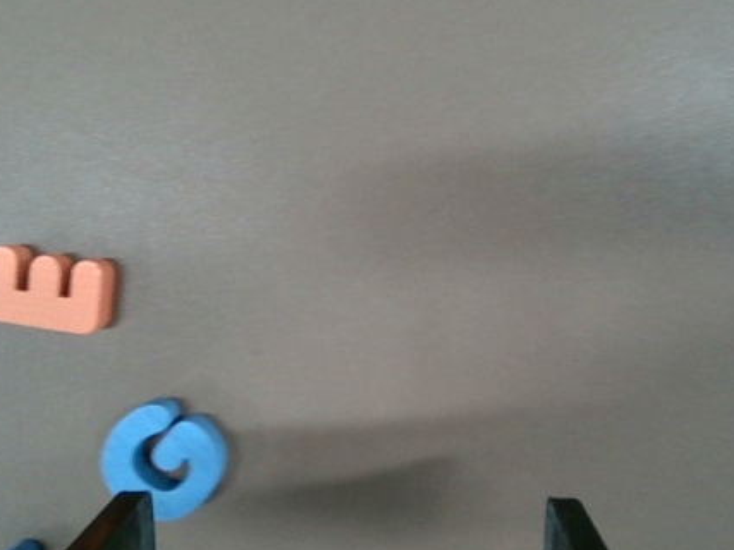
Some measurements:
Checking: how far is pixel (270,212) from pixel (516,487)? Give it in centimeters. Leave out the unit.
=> 10.4
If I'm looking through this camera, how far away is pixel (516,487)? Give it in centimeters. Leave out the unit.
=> 18.7
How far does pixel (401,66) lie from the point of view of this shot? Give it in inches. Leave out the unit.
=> 6.9
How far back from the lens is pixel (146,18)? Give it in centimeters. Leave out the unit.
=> 17.8
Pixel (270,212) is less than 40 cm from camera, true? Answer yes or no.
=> yes
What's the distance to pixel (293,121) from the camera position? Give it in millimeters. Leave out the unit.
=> 179
